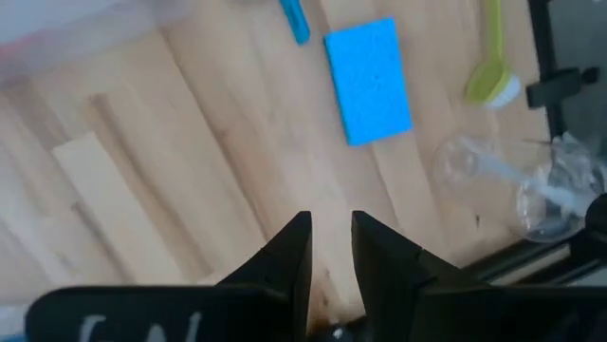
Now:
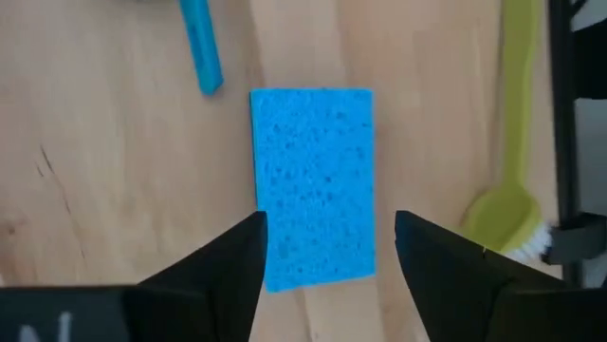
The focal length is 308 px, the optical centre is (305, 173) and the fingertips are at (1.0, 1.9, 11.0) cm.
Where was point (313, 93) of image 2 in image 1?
[359, 28]
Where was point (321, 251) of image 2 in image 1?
[378, 119]
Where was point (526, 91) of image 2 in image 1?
out of view
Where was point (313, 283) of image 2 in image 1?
[376, 137]
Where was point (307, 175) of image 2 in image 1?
[364, 76]
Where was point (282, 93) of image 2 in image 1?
[342, 33]
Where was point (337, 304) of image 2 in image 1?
[392, 152]
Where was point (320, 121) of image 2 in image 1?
[366, 43]
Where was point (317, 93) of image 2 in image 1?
[362, 28]
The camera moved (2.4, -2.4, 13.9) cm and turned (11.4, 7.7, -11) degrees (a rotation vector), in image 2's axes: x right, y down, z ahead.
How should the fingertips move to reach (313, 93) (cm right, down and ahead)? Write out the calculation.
In image 1: (359, 28)
Lens distortion: small
Corrected for the turn = (359, 28) rotated by (-11.4, -7.7, 11) degrees = (334, 107)
Parallax in x = 334 − 313 = 21 px
Pixels from centre = 334 − 305 = 29 px
Depth = (focal length × move right − pixels from centre × move ahead) / parallax = (308 × 2.4 − 29 × 13.9) / 21 = (739.2 − 403.1) / 21 = 336.1 / 21 = 16.0 cm
Right of the camera = (x − centre x) × depth / focal length = (313 − 305) × 16.0 / 308 = 0.4 cm
Down from the camera = (y − centre y) × depth / focal length = (93 − 173) × 16.0 / 308 = -4.2 cm
Offset = (right, down, depth) − fingertips = (0.4, -4.2, 16.0) − (1.0, 1.9, 11.0) = (-0.6, -6.1, 5.0) cm
Would closing now pinch that exact spot? no
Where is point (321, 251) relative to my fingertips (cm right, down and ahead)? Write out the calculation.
In image 1: (378, 119)
Lens distortion: small
Corrected for the turn = (378, 119) rotated by (-11.4, -7.7, 11) degrees = (338, 192)
Parallax in y = 192 − 251 = -59 px
Pixels from centre = 192 − 173 = 19 px
Depth = (focal length × move down − pixels from centre × move ahead) / parallax = (308 × (-2.4) − 19 × 13.9) / (-59) = (-739.2 − 264.1) / (-59) = -1003.3 / (-59) = 17.0 cm
Right of the camera = (x − centre x) × depth / focal length = (321 − 305) × 17.0 / 308 = 0.9 cm
Down from the camera = (y − centre y) × depth / focal length = (251 − 173) × 17.0 / 308 = 4.3 cm
Offset = (right, down, depth) − fingertips = (0.9, 4.3, 17.0) − (1.0, 1.9, 11.0) = (-0.1, 2.4, 6.0) cm
Would closing now pinch that exact spot? no
